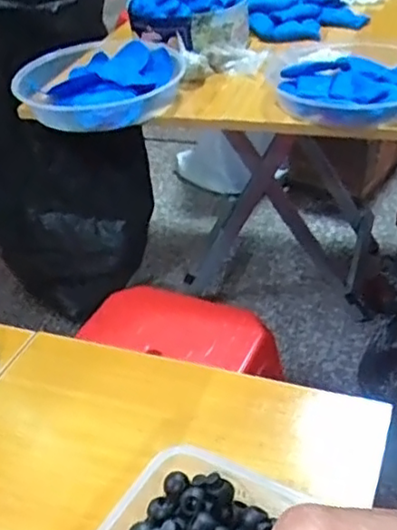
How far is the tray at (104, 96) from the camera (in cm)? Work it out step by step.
Endpoints: (10, 87), (183, 76)
Physical span ≈ 24.2 cm
Span in the image = √((183 − 10)² + (87 − 76)²) = 173 px
Focal length ≈ 640 px
Distance = focal length × physical span / span in the image = 640 × 24.2 / 173 = 89.5 cm
